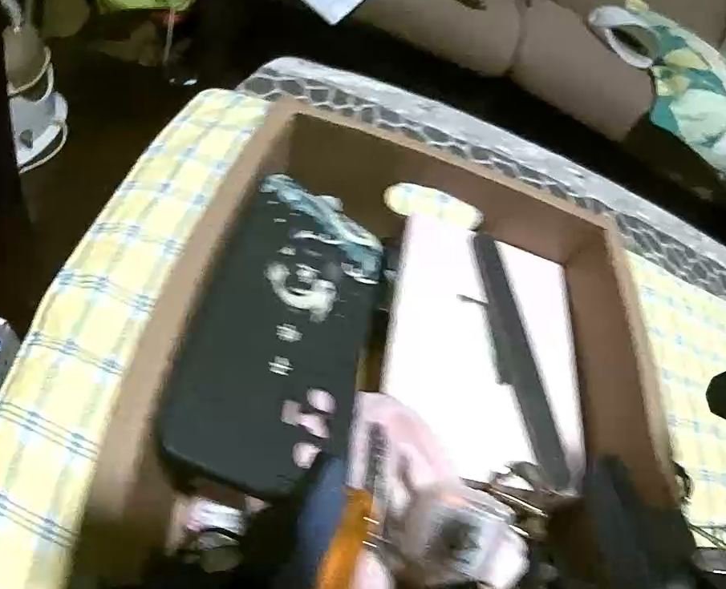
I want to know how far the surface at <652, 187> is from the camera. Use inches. 37.8
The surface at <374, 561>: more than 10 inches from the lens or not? no
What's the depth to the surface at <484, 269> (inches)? 11.7
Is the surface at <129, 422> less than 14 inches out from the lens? yes
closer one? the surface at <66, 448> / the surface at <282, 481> surface at <282, 481>
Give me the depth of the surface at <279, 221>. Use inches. 9.3
